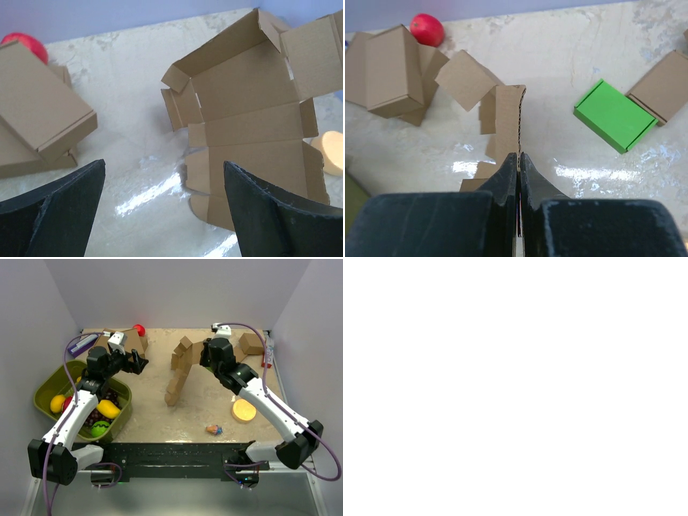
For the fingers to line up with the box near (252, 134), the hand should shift 124 millimeters right.
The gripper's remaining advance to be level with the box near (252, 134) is 121 millimeters.
